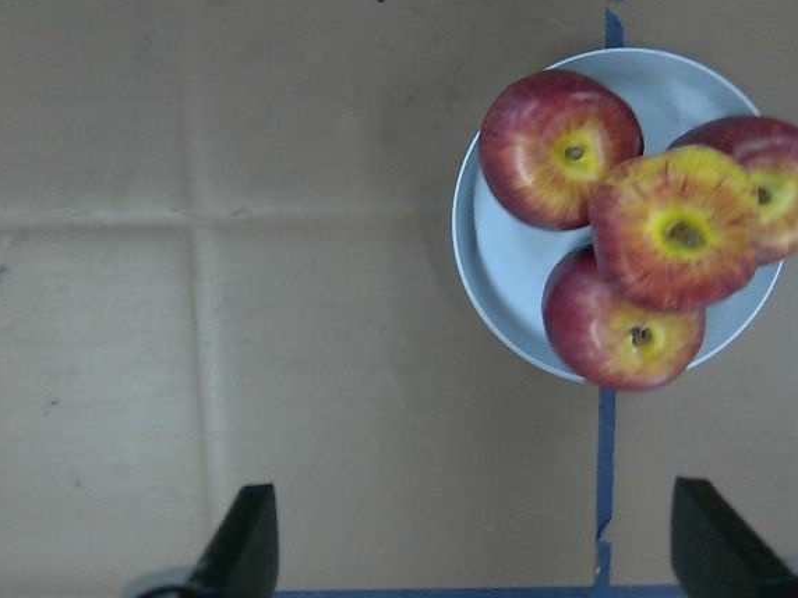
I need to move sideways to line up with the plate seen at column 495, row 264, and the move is 2.8 cm right.
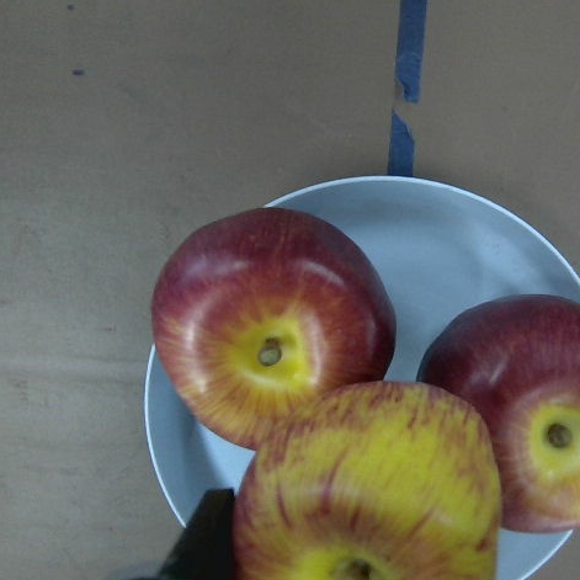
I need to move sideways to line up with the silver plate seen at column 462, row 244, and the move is 2.5 cm right.
